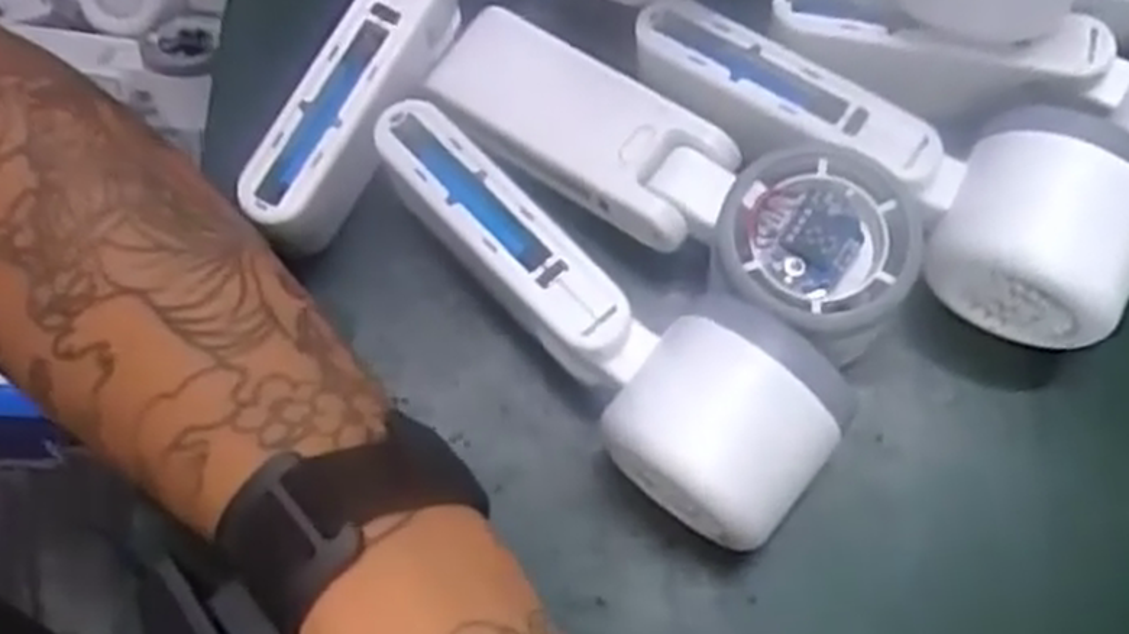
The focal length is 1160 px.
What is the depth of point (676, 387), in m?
0.325
